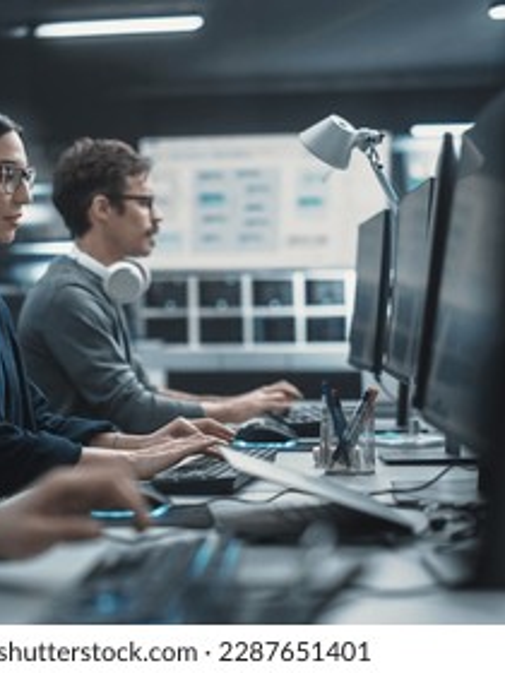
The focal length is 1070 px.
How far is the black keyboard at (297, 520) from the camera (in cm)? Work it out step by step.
Edge pixels: (212, 526), (403, 529)
True span across the view ~ 21.1 cm
Apparent span = sqrt((403 - 212)**2 + (529 - 526)**2) = 191 px
Depth = focal length * true span / apparent span = 1070 * 21.1 / 191 = 118.2 cm
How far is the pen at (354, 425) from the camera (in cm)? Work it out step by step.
Edge pixels: (373, 386), (338, 464)
True span across the view ~ 13.2 cm
Apparent span = sqrt((373 - 338)**2 + (464 - 386)**2) = 85 px
Depth = focal length * true span / apparent span = 1070 * 13.2 / 85 = 166.2 cm
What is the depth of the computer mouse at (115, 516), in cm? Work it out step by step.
Edge pixels: (91, 514), (171, 505)
True span across the view ~ 9.3 cm
Apparent span = sqrt((171 - 91)**2 + (514 - 505)**2) = 81 px
Depth = focal length * true span / apparent span = 1070 * 9.3 / 81 = 122.9 cm
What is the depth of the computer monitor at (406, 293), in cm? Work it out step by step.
Edge pixels: (417, 185), (401, 382)
True span across the view ~ 29.1 cm
Apparent span = sqrt((417 - 401)**2 + (382 - 185)**2) = 198 px
Depth = focal length * true span / apparent span = 1070 * 29.1 / 198 = 157.3 cm
